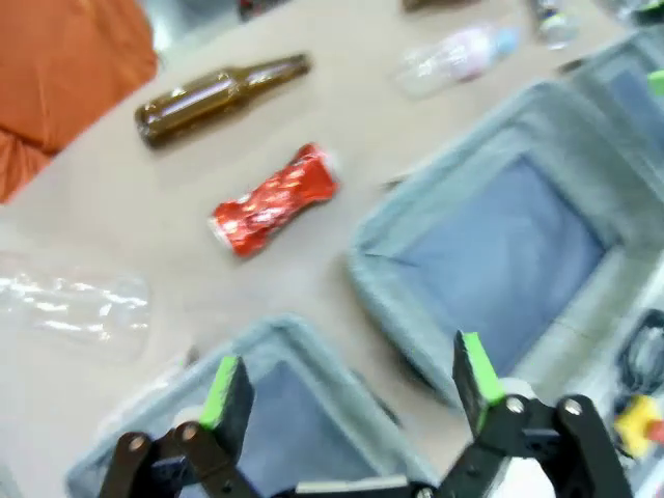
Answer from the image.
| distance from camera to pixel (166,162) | 375 mm |
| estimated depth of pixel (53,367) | 318 mm |
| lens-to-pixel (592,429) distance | 73 mm |
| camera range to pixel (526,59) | 432 mm |
